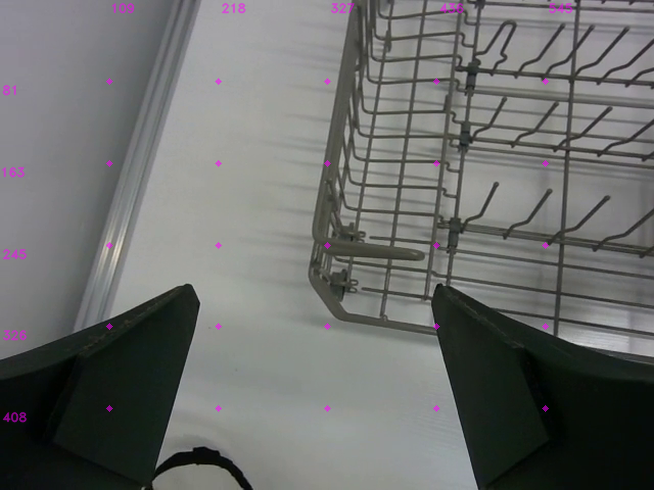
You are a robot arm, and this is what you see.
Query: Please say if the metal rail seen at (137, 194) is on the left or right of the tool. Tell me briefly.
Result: I'm going with left.
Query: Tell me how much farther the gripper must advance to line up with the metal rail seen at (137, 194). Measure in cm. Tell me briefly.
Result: About 30.1 centimetres.
